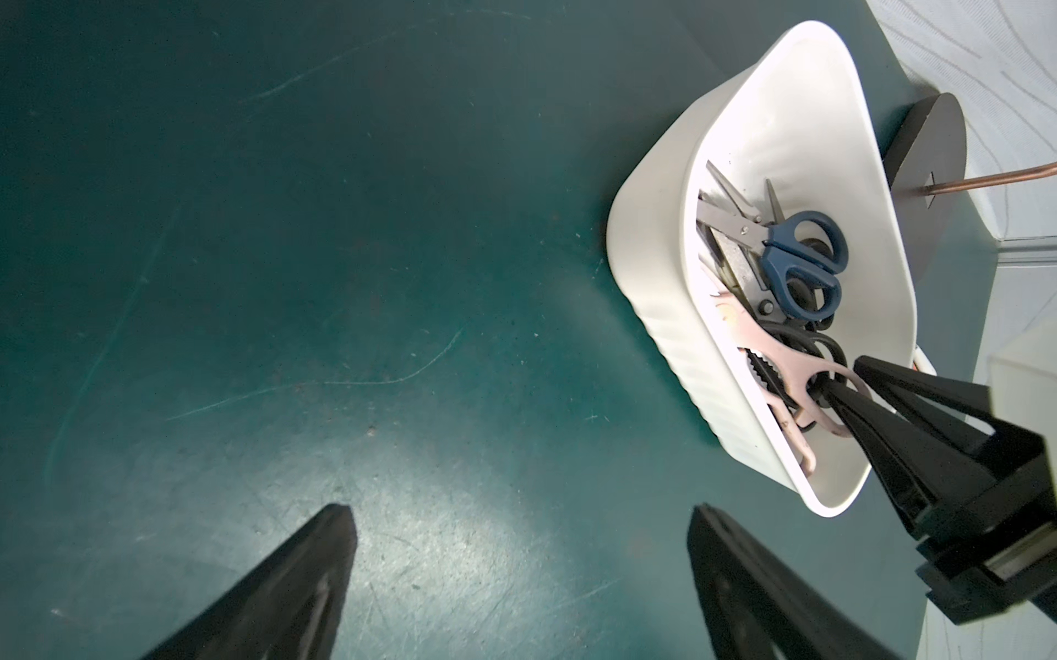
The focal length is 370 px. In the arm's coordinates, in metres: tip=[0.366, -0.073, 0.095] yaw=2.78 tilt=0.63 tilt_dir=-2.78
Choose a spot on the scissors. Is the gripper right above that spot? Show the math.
Scissors: pixel (790, 259)
Going straight down, the gripper lands at: (436, 428)
Gap right in the image ≈ 0.206 m
Gap up in the image ≈ 0.076 m
Image right, in the arm's axes = (cos(yaw), sin(yaw)) = (cos(2.78), sin(2.78)) = (-0.935, 0.354)
Image up, in the arm's axes = (-sin(yaw), cos(yaw)) = (-0.354, -0.935)
Move = gap right * image right + gap up * image up = 0.206 * (-0.935, 0.354) + 0.076 * (-0.354, -0.935) = (-0.220, 0.002) m
Goal = tip + move = (0.366, -0.073) + (-0.220, 0.002) = (0.146, -0.071) m
Distance to move = sqrt((-0.220)^2 + 0.002^2) = 0.220 m
Lined up (within 0.02 m)? 0.220 >= 0.02, so no
